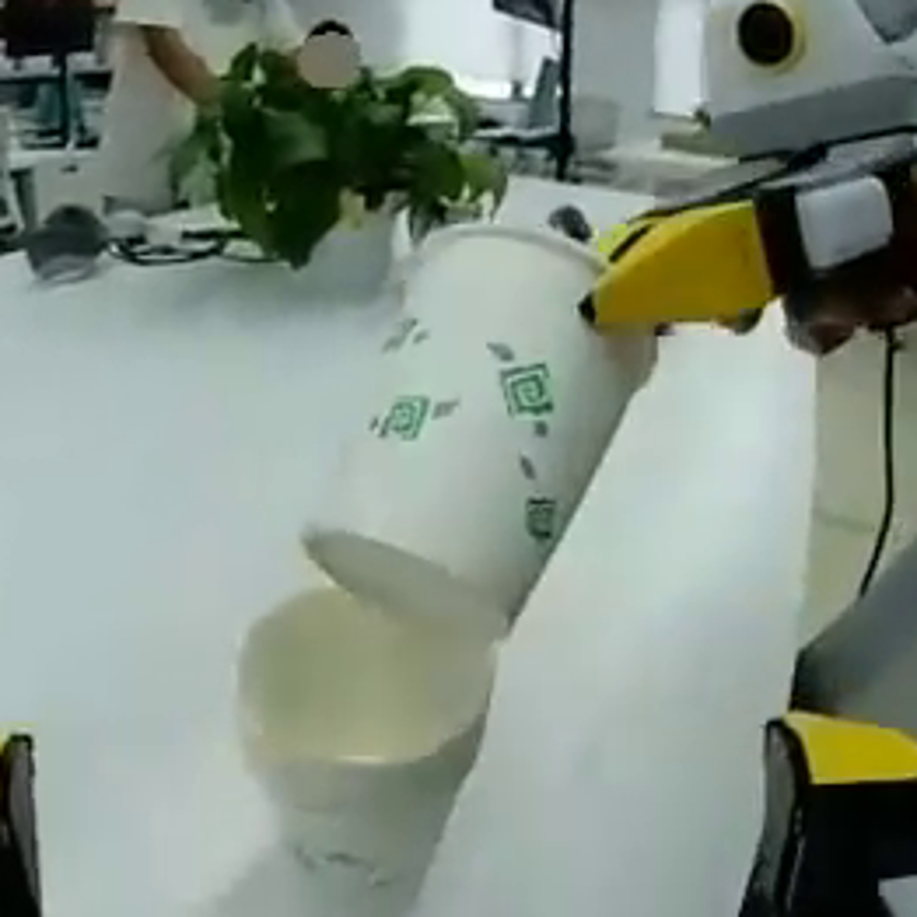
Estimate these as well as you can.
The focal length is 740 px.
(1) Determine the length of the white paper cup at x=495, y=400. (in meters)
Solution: I'd guess 0.094 metres.
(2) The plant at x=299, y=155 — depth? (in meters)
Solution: Somewhere near 0.755 metres.
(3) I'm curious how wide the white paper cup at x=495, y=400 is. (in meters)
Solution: roughly 0.055 metres
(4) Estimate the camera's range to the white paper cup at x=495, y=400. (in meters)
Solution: Looks like 0.159 metres.
